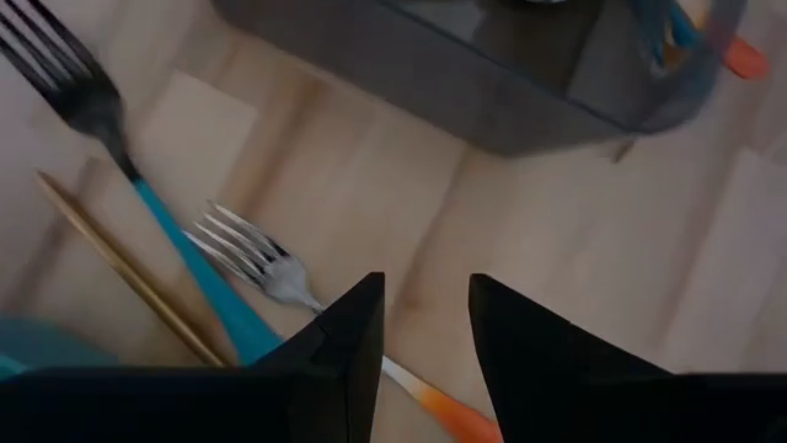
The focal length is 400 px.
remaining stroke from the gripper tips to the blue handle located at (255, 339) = 5.0 centimetres
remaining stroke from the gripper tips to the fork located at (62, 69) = 8.2 centimetres
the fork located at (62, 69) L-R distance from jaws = left: 15.2 centimetres
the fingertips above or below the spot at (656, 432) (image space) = above
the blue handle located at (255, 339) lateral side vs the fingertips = left
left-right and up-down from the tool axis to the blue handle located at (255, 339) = left: 7.2 centimetres, then down: 5.1 centimetres
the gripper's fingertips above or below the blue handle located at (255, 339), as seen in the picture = above
